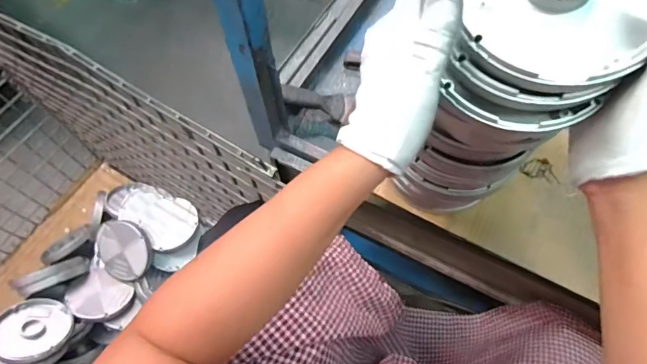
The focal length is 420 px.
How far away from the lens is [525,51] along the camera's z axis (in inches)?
9.52

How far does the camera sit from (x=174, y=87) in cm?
143.6

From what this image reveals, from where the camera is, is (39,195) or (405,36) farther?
(39,195)

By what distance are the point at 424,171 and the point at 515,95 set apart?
161mm

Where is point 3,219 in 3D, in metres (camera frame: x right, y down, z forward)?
(-0.820, 0.095, 1.129)

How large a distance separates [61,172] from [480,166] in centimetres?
121.6

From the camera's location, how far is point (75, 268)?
0.997m

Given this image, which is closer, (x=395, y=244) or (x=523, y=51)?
(x=523, y=51)

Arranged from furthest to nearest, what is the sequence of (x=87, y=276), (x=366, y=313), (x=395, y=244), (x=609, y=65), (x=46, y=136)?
1. (x=46, y=136)
2. (x=87, y=276)
3. (x=395, y=244)
4. (x=366, y=313)
5. (x=609, y=65)

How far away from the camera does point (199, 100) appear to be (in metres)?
1.455

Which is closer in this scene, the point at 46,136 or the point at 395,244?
the point at 395,244

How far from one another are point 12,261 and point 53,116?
0.413m

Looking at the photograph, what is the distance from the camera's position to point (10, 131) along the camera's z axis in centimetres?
104.5

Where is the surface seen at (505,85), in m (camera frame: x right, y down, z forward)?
(0.113, -0.060, 0.254)

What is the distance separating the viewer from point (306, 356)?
0.423 meters

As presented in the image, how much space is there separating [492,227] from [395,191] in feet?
0.411

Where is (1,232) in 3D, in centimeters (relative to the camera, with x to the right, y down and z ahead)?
(-83.4, 13.1, 114.2)

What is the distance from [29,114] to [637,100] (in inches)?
48.46

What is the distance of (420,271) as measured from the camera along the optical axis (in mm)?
1114

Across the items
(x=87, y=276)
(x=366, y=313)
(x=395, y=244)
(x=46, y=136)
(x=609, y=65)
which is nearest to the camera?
(x=609, y=65)

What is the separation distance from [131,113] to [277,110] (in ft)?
0.821

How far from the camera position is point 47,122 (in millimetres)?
1120

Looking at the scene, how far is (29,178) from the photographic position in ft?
3.761
